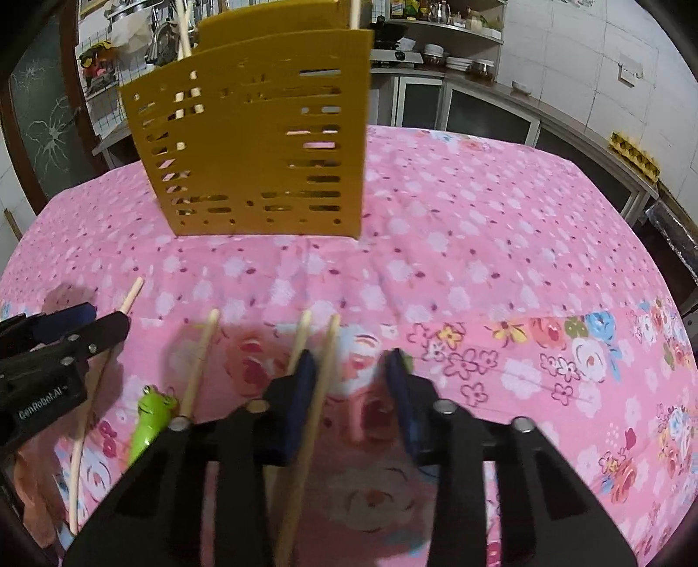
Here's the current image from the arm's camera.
| farthest of the point at <465, 397> and the point at <561, 254> | point at <561, 254> |
| lens-to-point at <145, 341> distance (inches) | 4.9 |
| estimated depth of the point at <396, 513> (inches) | 3.2 |
| farther from camera (the point at <455, 211> vs the point at <352, 398>) | point at <455, 211> |
| depth reading for the point at <521, 413> (inches) | 4.1 |
| Distance (the point at <396, 513>, the point at <561, 254>) (inches) | 8.8 |
